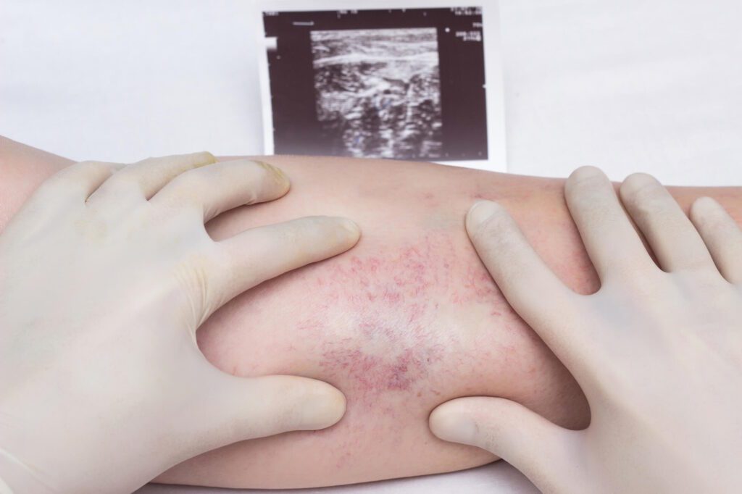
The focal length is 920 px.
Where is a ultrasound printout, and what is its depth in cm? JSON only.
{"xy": [378, 82], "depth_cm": 41.1}
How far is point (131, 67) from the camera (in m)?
0.43
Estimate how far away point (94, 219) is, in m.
0.25
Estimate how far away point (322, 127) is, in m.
0.40
